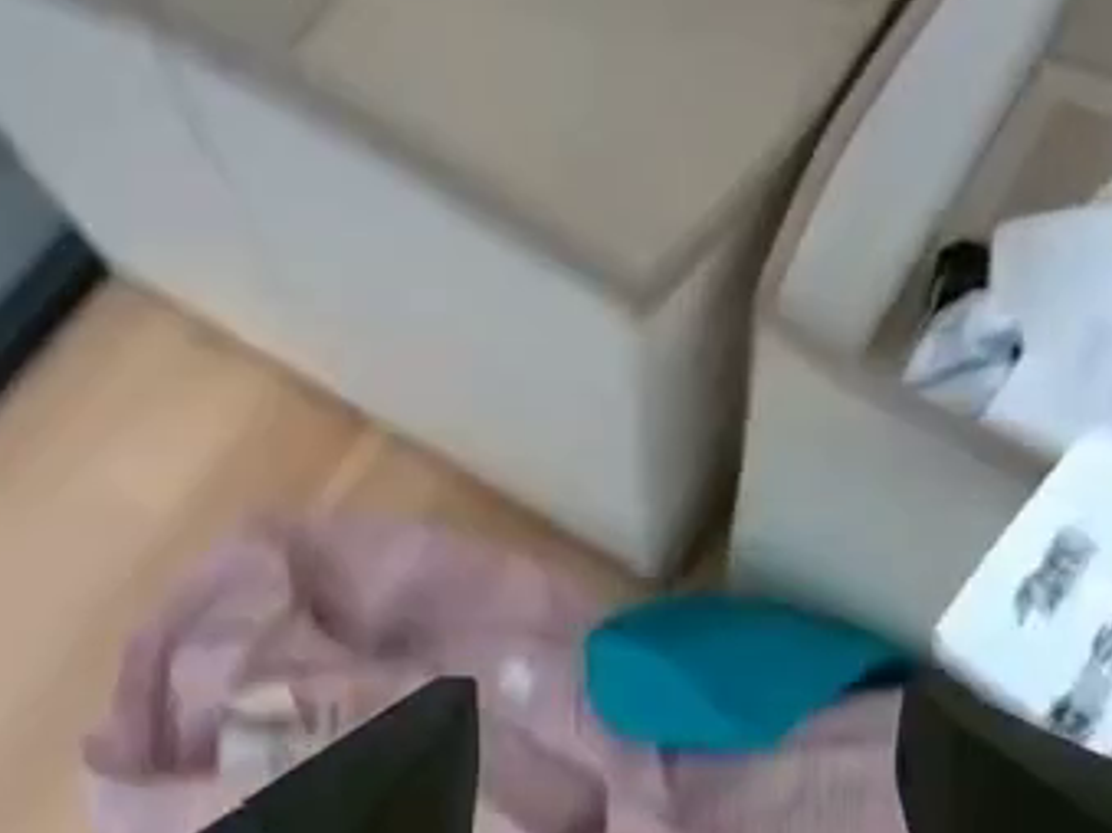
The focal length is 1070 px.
From one end to the other, the teal fabric located at (716,667) is roughly 78 millimeters.
